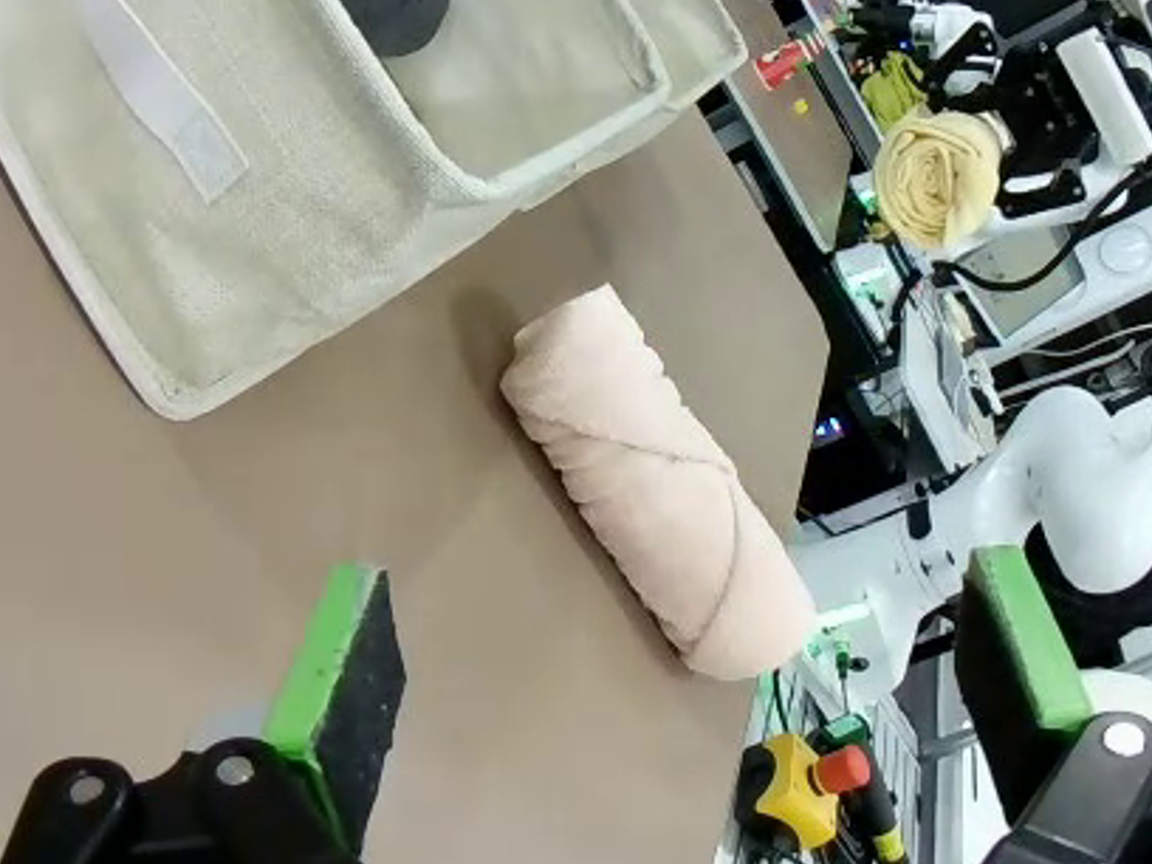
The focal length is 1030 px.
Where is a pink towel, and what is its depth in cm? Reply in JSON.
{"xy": [642, 481], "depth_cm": 48.2}
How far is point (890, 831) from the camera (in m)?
0.904
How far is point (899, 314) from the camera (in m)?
2.238
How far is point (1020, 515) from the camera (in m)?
0.987
